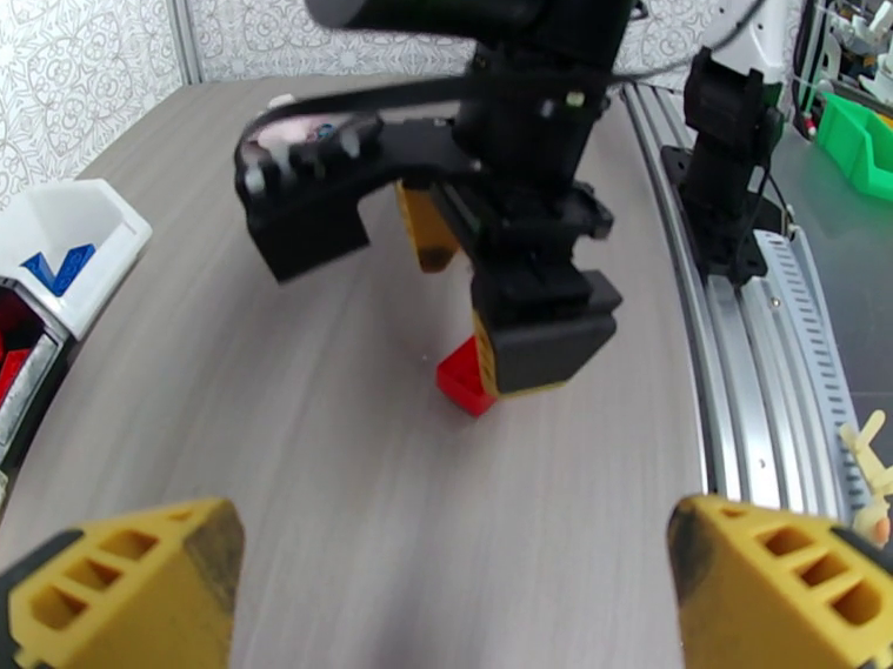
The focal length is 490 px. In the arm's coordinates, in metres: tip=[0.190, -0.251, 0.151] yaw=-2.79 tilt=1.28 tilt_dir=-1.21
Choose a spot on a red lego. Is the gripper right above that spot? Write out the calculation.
Red lego: at (457, 374)
Going straight down, the gripper lands at: (457, 621)
Offset right in the picture ≈ 0.001 m
Offset up in the picture ≈ 0.132 m
Picture right, in the arm's axes = (cos(yaw), sin(yaw)) = (cos(-2.79), sin(-2.79)) = (-0.939, -0.344)
Picture up, in the arm's axes = (-sin(yaw), cos(yaw)) = (0.344, -0.939)
Move = offset right × picture right + offset up × picture up = 0.001 × (-0.939, -0.344) + 0.132 × (0.344, -0.939) = (0.044, -0.124) m
Goal = tip + move = (0.190, -0.251) + (0.044, -0.124) = (0.234, -0.375) m
Length of the move = √(0.044² + (-0.124)²) = 0.132 m
Lined up (within 0.02 m)? 0.132 ≥ 0.02, so no
